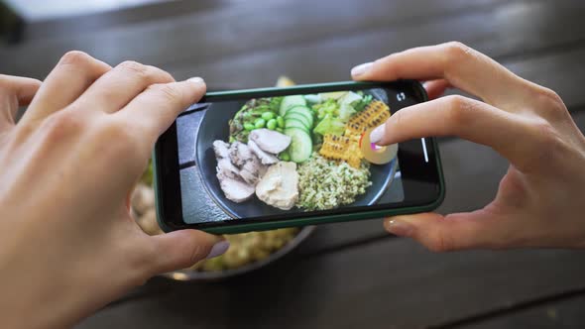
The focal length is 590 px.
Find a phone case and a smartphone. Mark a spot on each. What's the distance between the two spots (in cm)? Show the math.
Phone case: pixel (315, 218), depth ~ 28.8 cm
Smartphone: pixel (292, 160), depth ~ 30.4 cm
Offset across the image ~ 3.1 cm
Depth offset = 30.4 - 28.8 = 1.6 cm
Total distance = sqrt(offset across the image**2 + depth offset**2) = sqrt(3.1**2 + 1.6**2) = 3.5 cm
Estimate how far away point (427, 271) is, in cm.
36.6
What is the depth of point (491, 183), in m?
0.388
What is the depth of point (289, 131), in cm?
30.9
